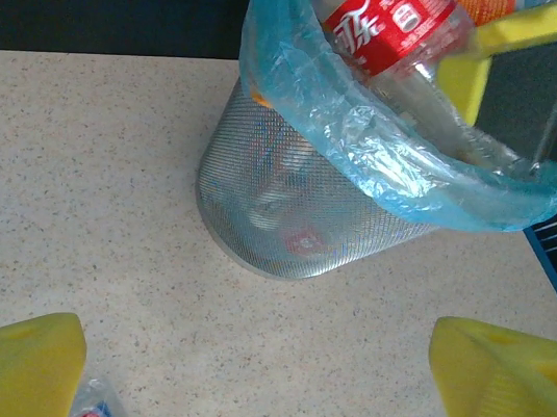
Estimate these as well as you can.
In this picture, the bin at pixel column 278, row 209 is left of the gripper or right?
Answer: Right.
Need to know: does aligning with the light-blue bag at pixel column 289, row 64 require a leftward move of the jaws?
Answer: No.
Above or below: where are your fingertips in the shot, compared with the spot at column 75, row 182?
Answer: Below.
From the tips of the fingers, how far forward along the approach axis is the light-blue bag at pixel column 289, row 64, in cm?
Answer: Approx. 14.3 cm.
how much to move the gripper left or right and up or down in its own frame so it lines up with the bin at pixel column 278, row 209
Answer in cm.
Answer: Right 1.7 cm / down 8.3 cm.
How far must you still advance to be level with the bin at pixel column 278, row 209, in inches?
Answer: Approx. 8.0 in.
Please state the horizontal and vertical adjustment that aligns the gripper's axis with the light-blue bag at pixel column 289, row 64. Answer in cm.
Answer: Right 1.6 cm / up 3.6 cm.
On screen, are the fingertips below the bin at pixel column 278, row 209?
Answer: Yes.
